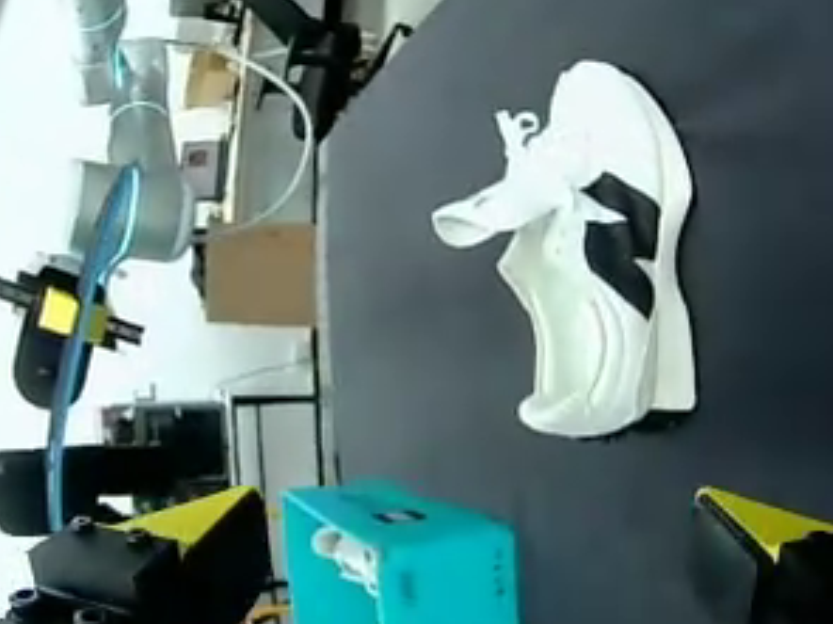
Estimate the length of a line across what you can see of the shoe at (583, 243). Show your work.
Real size ~ 24.1 cm
Endpoints: (524, 113), (657, 406)
Apparent size = sqrt((657 - 524)**2 + (406 - 113)**2) = 322 px
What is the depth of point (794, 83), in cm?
34.0
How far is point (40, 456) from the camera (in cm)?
174.4
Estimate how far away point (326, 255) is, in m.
1.16
